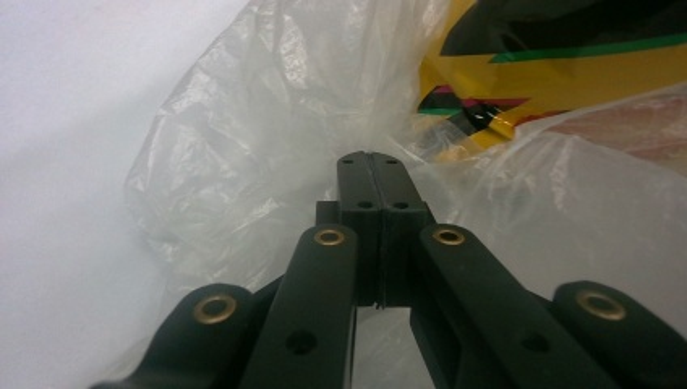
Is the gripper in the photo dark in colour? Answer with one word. Yes
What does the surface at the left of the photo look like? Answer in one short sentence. It is a plain, pale, whitish surface.
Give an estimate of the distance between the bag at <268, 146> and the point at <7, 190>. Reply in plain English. Taking depth into account, the bag at <268, 146> and the point at <7, 190> are 7.9 centimetres apart.
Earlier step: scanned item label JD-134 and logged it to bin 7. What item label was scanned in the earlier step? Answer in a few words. JD-134
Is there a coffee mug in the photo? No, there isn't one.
